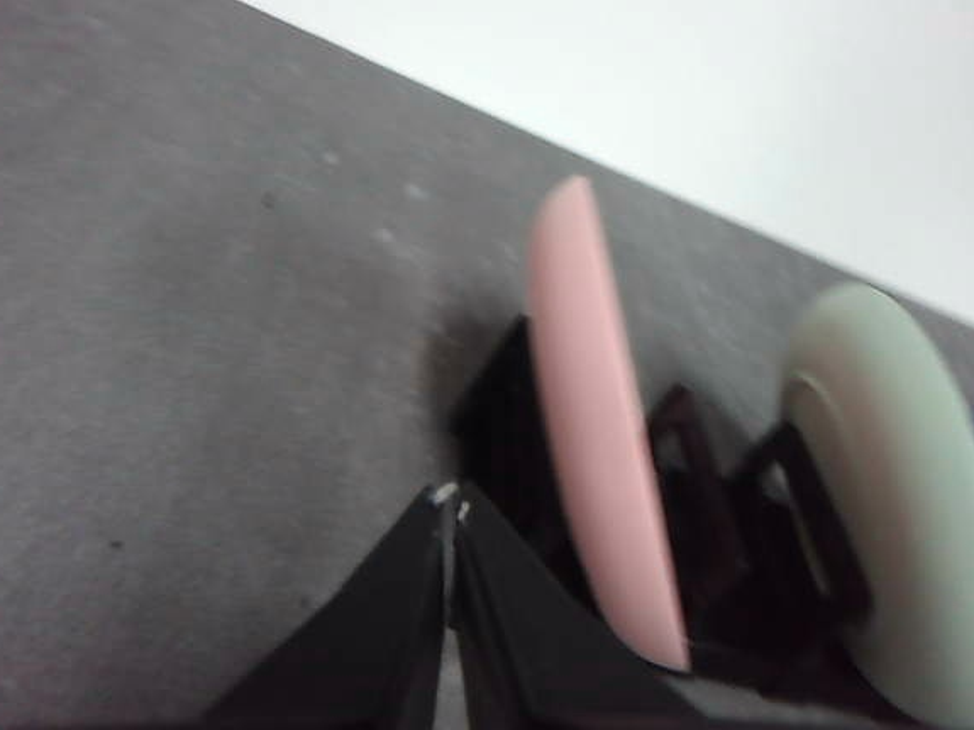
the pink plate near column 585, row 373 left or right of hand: right
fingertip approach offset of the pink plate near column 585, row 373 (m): 0.112
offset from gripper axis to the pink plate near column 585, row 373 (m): right 0.041; down 0.027
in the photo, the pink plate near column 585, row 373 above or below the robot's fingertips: above
